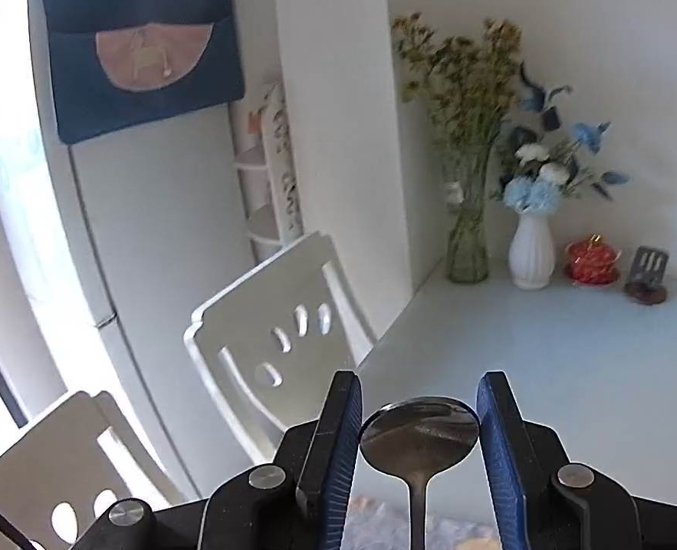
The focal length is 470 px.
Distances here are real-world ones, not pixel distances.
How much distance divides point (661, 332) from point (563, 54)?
54.5 centimetres

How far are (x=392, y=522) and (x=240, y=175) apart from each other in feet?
3.339

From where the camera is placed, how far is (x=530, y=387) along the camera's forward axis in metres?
0.627

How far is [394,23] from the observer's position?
72.8 cm

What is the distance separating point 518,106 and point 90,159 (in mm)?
875

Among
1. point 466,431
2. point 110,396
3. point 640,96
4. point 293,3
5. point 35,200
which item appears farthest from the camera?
point 35,200

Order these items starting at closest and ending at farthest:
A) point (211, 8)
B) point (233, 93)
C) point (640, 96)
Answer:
point (640, 96), point (211, 8), point (233, 93)

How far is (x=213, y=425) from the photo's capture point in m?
1.290

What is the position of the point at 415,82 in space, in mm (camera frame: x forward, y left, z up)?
(800, -131, 349)

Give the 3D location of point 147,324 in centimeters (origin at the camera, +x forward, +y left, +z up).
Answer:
(106.3, 45.9, -11.8)

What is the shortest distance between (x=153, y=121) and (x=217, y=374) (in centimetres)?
64.9

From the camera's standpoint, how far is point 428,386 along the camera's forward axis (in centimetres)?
67.3

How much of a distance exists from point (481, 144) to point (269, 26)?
0.621 meters

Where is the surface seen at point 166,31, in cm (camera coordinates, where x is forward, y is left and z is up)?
(92.4, 41.0, 54.3)

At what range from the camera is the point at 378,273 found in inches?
37.76

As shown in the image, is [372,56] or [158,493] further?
[372,56]

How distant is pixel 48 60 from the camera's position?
0.722m

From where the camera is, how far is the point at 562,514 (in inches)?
2.70

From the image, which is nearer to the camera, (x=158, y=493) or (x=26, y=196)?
(x=158, y=493)

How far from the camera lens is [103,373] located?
3.415 feet

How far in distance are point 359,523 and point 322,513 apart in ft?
1.470

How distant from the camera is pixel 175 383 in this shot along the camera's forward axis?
45.23 inches

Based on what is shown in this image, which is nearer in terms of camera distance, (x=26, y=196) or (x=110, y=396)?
(x=110, y=396)
